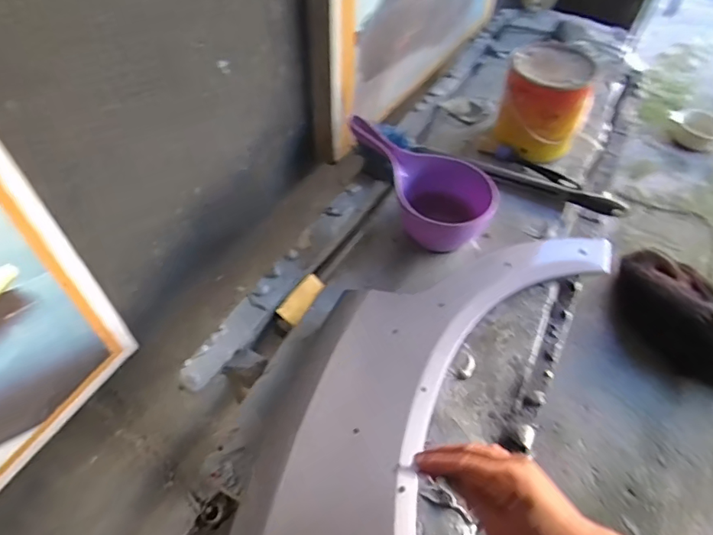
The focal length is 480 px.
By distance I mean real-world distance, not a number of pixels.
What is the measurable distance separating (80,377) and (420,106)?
844 millimetres

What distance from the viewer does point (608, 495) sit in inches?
56.38

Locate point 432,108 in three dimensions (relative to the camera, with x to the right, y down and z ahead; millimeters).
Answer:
(172, -357, 1080)

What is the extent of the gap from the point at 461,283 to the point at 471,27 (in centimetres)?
84.3

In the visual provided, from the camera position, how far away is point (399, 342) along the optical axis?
65.3cm

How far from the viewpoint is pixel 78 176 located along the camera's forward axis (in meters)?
0.54

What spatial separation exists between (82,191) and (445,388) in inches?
19.69

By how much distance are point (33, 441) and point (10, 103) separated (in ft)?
1.35

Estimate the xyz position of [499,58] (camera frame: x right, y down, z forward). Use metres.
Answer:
(0.359, -0.524, 1.205)

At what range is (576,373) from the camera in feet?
5.38

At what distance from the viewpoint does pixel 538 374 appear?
0.69m

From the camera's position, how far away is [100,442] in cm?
82.2

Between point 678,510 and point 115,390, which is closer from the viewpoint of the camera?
point 115,390

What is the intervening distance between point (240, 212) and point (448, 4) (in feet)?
2.23

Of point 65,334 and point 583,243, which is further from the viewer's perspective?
point 583,243

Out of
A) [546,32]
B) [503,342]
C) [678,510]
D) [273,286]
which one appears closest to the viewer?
[503,342]

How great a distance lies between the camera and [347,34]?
798mm

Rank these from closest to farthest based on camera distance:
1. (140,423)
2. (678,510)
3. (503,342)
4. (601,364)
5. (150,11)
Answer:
1. (150,11)
2. (503,342)
3. (140,423)
4. (678,510)
5. (601,364)

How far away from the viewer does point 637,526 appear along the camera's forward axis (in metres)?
1.38

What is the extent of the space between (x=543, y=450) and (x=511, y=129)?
1.06 m

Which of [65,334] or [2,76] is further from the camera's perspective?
[65,334]

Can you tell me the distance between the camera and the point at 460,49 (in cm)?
124.3

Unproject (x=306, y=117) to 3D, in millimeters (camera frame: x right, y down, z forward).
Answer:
(-91, -277, 898)
